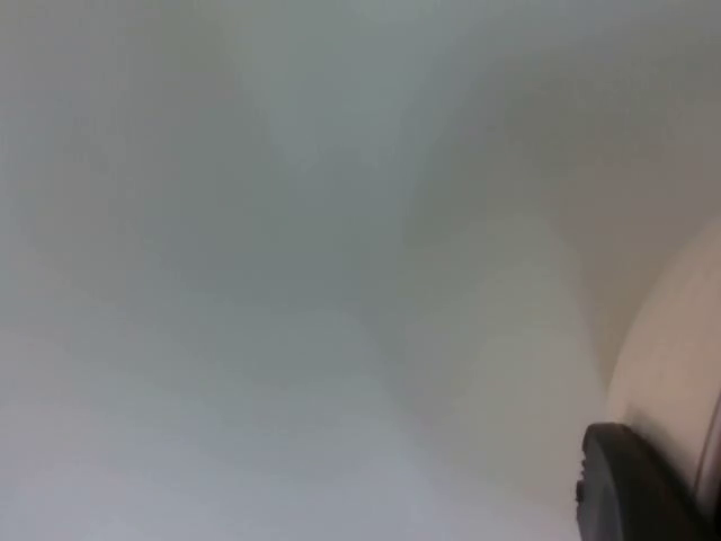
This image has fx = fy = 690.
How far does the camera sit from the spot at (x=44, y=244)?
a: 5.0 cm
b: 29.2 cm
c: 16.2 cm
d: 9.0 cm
c
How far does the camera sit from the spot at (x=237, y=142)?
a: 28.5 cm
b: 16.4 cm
b
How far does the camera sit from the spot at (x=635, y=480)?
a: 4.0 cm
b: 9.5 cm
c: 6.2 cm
b
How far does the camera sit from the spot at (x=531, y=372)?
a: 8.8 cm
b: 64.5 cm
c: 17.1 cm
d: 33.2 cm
c
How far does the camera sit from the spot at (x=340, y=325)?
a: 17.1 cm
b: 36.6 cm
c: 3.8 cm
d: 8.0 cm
a
